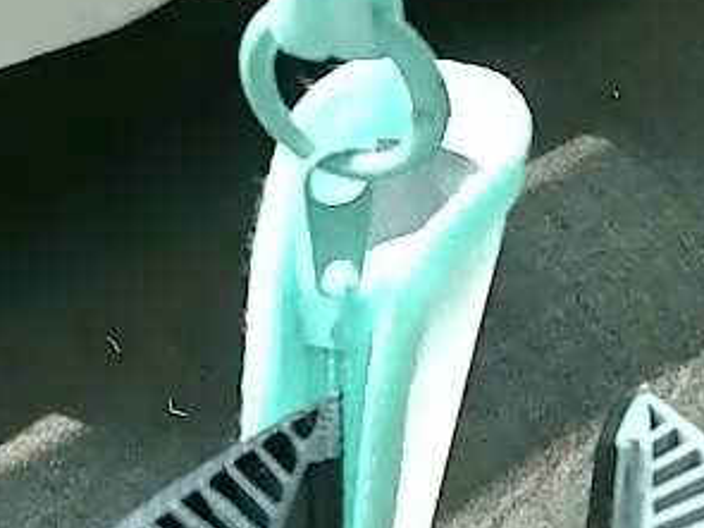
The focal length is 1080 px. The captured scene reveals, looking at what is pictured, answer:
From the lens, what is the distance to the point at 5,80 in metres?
0.49

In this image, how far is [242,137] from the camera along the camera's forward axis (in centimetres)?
47.9

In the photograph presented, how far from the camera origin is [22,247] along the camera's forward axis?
0.44 metres

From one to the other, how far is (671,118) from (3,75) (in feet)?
1.00

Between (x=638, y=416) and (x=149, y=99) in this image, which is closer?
(x=638, y=416)

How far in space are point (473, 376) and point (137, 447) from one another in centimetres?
12.4

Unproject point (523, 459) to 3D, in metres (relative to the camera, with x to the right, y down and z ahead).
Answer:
(0.062, 0.071, 0.384)

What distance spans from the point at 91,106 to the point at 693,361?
0.918 ft

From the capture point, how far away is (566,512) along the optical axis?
0.37m

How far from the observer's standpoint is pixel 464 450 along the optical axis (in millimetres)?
386

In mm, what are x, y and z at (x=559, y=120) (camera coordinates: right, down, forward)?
(96, -66, 492)

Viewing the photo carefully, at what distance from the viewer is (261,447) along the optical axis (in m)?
0.12

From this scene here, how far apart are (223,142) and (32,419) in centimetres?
14.8

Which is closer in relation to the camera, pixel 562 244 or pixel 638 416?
pixel 638 416

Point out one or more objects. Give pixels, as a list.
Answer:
- mint-green soft fabric pouch (430, 304)

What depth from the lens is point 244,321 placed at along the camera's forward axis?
1.377ft

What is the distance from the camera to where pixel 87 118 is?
0.48 metres
